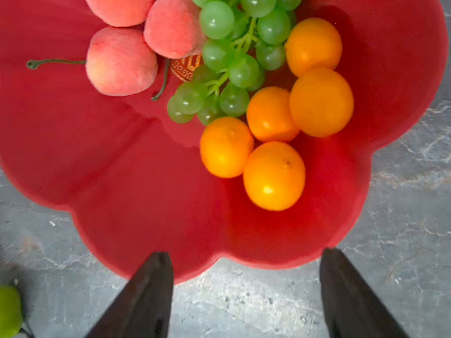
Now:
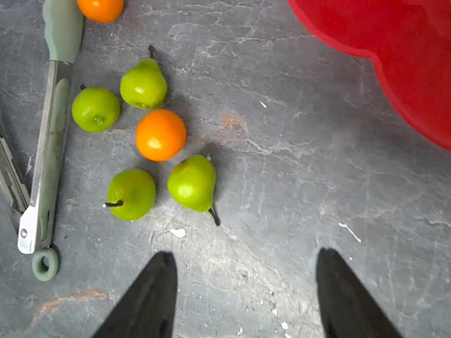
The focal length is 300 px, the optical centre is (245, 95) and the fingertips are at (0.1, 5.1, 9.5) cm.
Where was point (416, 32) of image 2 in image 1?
[147, 147]
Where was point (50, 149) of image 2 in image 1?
out of view
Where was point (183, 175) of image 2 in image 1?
out of view
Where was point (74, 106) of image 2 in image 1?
out of view
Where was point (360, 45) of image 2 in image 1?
[61, 200]
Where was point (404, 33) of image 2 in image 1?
[133, 153]
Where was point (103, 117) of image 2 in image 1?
out of view
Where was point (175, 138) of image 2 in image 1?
out of view
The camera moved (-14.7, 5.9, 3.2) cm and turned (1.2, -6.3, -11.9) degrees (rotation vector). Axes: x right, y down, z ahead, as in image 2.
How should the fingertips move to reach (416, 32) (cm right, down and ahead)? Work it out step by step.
In image 1: (147, 147)
Lens distortion: small
With the camera's turn undone = (147, 147) rotated by (-1.2, 6.3, 11.9) degrees = (173, 134)
Parallax in x = 173 - 416 = -243 px
Pixels from centre = 173 - 245 = -72 px
Depth = (focal length × move right - pixels from centre × move ahead) / parallax = (300 × (-14.7) - (-72) × 3.2) / (-243) = (-4410 - (-230.4)) / (-243) = -4179.6 / (-243) = 17.2 cm
Right of the camera ≈ 9.8 cm
Down from the camera ≈ -3.4 cm
Offset = (right, down, depth) - fingertips = (9.8, -3.4, 17.2) - (0.1, 5.1, 9.5) = (9.7, -8.5, 7.7) cm
Is that point where the fingertips would close? no
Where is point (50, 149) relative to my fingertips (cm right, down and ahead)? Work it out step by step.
In image 1: out of view, so can't triangulate
Depth ≈ 22.9 cm
Right of the camera ≈ -14.9 cm
Down from the camera ≈ 3.8 cm
Offset = (right, down, depth) - fingertips = (-14.9, 3.8, 22.9) - (0.1, 5.1, 9.5) = (-15.0, -1.3, 13.4) cm
Is that point where the fingertips would close? no
